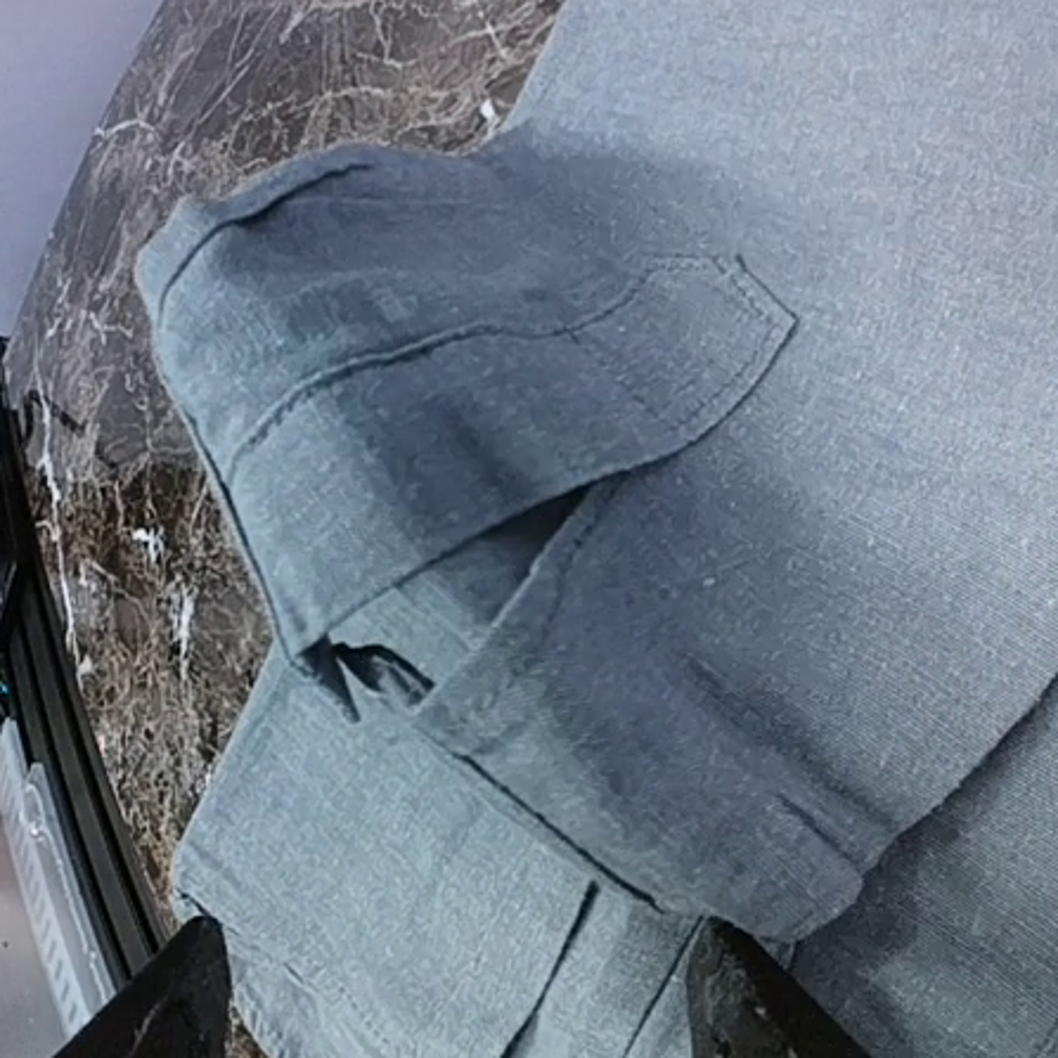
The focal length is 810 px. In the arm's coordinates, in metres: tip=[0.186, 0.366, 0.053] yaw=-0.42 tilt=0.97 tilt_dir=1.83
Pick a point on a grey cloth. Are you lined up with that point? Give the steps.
Grey cloth: at (900, 533)
Spot straight below the gripper: (616, 912)
Gap right in the picture ≈ 0.050 m
Gap up in the picture ≈ 0.052 m
Picture right, in the arm's axes = (cos(yaw), sin(yaw)) = (cos(-0.42), sin(-0.42)) = (0.913, -0.408)
Picture up, in the arm's axes = (-sin(yaw), cos(yaw)) = (0.408, 0.913)
Move = gap right × picture right + gap up × picture up = 0.050 × (0.913, -0.408) + 0.052 × (0.408, 0.913) = (0.067, 0.027) m
Target = tip + move = (0.186, 0.366) + (0.067, 0.027) = (0.253, 0.393) m
Length of the move = √(0.067² + 0.027²) = 0.072 m
Lined up (within 0.02 m)? 0.072 ≥ 0.02, so no
